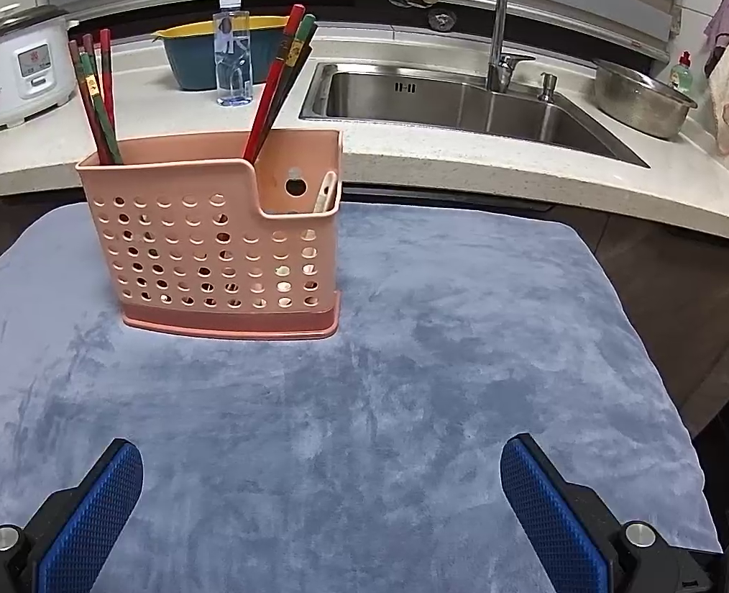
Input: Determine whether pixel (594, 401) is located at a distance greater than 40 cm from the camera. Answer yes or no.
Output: No.
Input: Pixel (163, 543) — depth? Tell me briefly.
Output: Pixel (163, 543) appears at a camera distance of 20.3 cm.
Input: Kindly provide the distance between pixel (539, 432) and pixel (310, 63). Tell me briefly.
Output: Pixel (539, 432) and pixel (310, 63) sit about 88.5 cm from each other.
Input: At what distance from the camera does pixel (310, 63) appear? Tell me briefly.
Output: The depth of pixel (310, 63) is 88.1 cm.
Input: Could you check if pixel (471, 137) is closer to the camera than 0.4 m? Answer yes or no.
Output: No.
